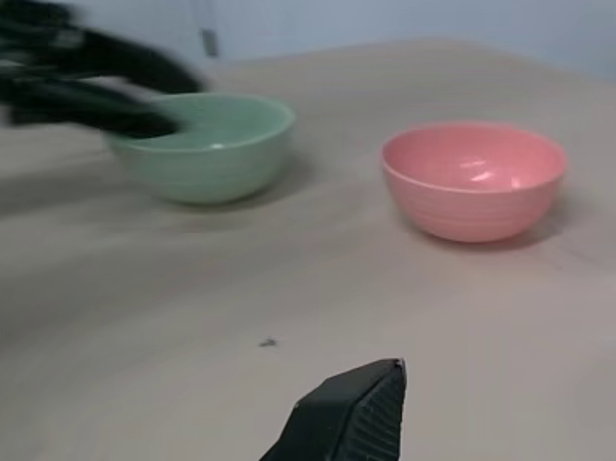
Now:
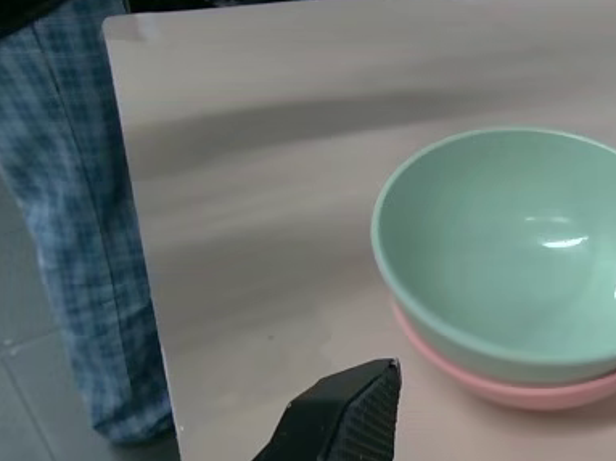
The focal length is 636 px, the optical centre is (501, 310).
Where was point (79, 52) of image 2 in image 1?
out of view
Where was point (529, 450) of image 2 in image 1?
out of view
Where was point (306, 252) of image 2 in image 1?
[38, 356]
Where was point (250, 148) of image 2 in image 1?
out of view
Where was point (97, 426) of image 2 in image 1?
out of view
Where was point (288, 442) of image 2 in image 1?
on the gripper
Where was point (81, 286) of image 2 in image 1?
out of view
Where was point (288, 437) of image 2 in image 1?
on the gripper
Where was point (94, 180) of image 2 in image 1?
out of view
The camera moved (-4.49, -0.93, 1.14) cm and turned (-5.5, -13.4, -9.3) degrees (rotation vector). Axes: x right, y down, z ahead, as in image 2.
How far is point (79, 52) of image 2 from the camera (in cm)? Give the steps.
Same point in image 1: out of view, so can't triangulate
Estimated depth ≈ 73.4 cm
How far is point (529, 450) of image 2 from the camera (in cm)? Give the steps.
Same point in image 1: out of view, so can't triangulate
Estimated depth ≈ 25.8 cm
